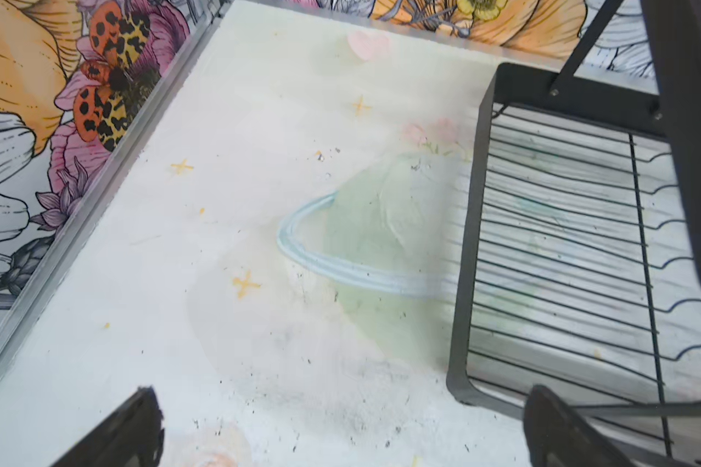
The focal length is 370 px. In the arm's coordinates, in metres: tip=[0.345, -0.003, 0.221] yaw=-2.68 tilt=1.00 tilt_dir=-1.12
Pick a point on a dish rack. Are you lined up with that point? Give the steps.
Dish rack: pixel (589, 260)
Spot straight below the gripper: (333, 428)
Error right in the image ≈ 0.231 m
Error up in the image ≈ 0.120 m
Image right, in the arm's axes = (cos(yaw), sin(yaw)) = (cos(-2.68), sin(-2.68)) = (-0.895, -0.445)
Image up, in the arm's axes = (-sin(yaw), cos(yaw)) = (0.445, -0.895)
Move = error right * image right + error up * image up = 0.231 * (-0.895, -0.445) + 0.120 * (0.445, -0.895) = (-0.153, -0.210) m
Target = tip + move = (0.345, -0.003) + (-0.153, -0.210) = (0.192, -0.213) m
Length of the move = sqrt((-0.153)^2 + (-0.210)^2) = 0.260 m
Lined up (within 0.02 m)? 0.260 >= 0.02, so no
